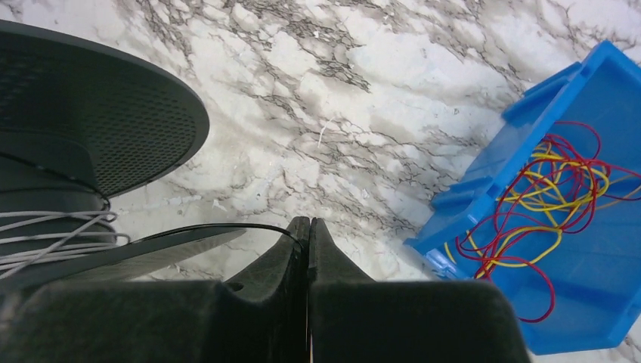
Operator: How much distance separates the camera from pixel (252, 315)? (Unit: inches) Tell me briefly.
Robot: Pixel (252, 315) sits 1.8 in from the camera.
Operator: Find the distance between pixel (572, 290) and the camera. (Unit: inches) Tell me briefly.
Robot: In this image, the depth of pixel (572, 290) is roughly 11.9 in.
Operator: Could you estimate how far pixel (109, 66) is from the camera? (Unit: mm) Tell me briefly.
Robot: From where the picture was taken, pixel (109, 66) is about 111 mm away.
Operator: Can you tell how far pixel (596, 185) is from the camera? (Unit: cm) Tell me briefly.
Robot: Pixel (596, 185) sits 33.0 cm from the camera.
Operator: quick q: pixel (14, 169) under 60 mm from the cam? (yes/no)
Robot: No.
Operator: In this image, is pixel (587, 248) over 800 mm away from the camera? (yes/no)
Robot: No.
